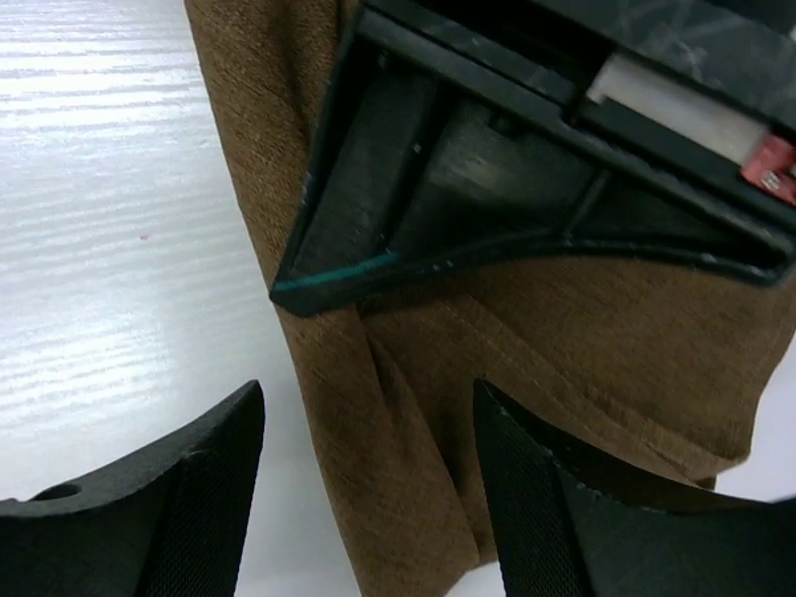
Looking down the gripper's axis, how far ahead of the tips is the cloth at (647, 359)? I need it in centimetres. Roughly 4.1 centimeters ahead of the tips.
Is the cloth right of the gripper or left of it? That's right.
